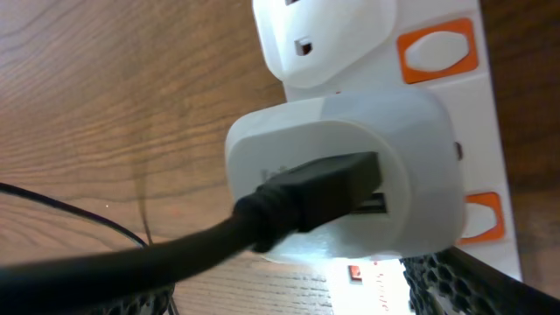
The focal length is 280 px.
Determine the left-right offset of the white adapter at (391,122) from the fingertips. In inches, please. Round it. Right: 1in
